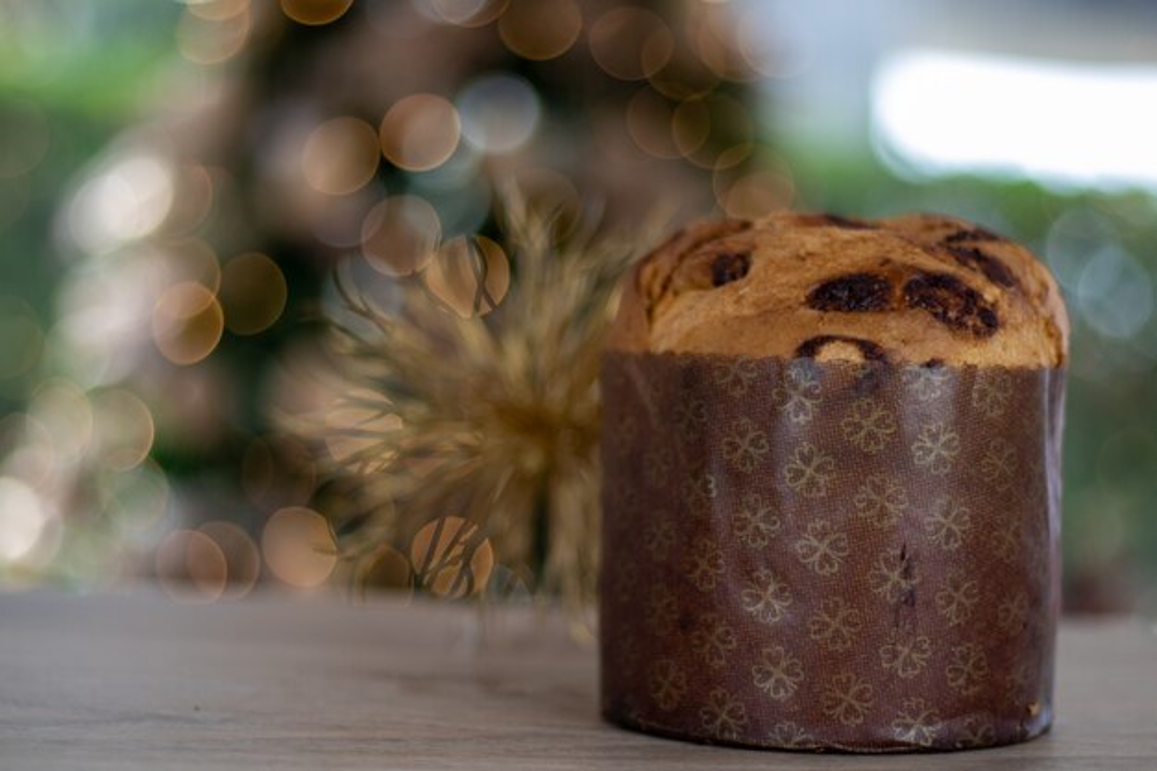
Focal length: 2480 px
Q: camera to the golden baked crust distance pls
A: 34.0 inches
Q: how far the golden baked crust at pixel <847, 294> from the brown paper baking wrapper at pixel <830, 551>
A: 3.5 inches
Q: Is point <631, 631> less than 79 inches out from the lens?
A: yes
Q: distance camera the brown paper baking wrapper
A: 33.9 inches
